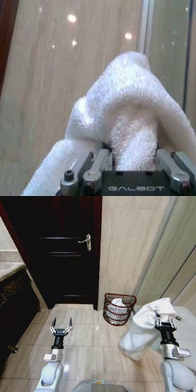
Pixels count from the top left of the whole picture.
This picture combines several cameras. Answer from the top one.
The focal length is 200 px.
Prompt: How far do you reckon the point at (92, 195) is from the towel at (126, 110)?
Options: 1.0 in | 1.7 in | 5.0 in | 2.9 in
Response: 2.9 in

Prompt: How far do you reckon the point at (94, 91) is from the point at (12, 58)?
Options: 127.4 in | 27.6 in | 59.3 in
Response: 27.6 in

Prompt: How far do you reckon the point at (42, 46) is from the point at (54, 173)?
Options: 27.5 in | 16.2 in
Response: 27.5 in

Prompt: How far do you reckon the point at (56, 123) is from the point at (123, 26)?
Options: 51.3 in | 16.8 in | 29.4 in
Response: 16.8 in

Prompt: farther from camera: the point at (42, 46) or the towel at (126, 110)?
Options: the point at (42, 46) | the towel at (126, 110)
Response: the point at (42, 46)

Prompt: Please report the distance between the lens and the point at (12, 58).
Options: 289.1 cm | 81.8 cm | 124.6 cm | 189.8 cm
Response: 81.8 cm

